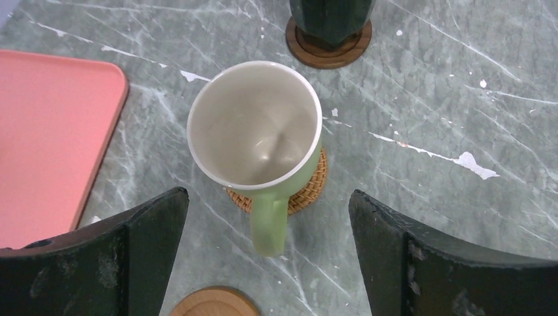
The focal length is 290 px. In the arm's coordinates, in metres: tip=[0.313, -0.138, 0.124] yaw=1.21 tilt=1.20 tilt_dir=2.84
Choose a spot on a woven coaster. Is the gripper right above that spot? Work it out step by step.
Woven coaster: pixel (303, 199)
Going straight down, the gripper lands at: (272, 199)
Error right in the picture ≈ 0.011 m
Error up in the picture ≈ 0.015 m
Picture right, in the arm's axes = (cos(yaw), sin(yaw)) = (cos(1.21), sin(1.21)) = (0.353, 0.936)
Picture up, in the arm's axes = (-sin(yaw), cos(yaw)) = (-0.936, 0.353)
Move = error right × picture right + error up × picture up = 0.011 × (0.353, 0.936) + 0.015 × (-0.936, 0.353) = (-0.010, 0.016) m
Target = tip + move = (0.313, -0.138) + (-0.010, 0.016) = (0.303, -0.122) m
Distance to move = √((-0.010)² + 0.016²) = 0.019 m
Lined up (within 0.02 m)? 0.019 < 0.02, so yes
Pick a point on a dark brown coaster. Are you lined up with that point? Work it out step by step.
Dark brown coaster: pixel (316, 57)
Going straight down, the gripper lands at: (272, 199)
Error right in the picture ≈ 0.028 m
Error up in the picture ≈ 0.159 m
Picture right, in the arm's axes = (cos(yaw), sin(yaw)) = (cos(1.21), sin(1.21)) = (0.353, 0.936)
Picture up, in the arm's axes = (-sin(yaw), cos(yaw)) = (-0.936, 0.353)
Move = error right × picture right + error up × picture up = 0.028 × (0.353, 0.936) + 0.159 × (-0.936, 0.353) = (-0.139, 0.082) m
Target = tip + move = (0.313, -0.138) + (-0.139, 0.082) = (0.174, -0.056) m
Distance to move = √((-0.139)² + 0.082²) = 0.161 m
Lined up (within 0.02 m)? 0.161 ≥ 0.02, so no
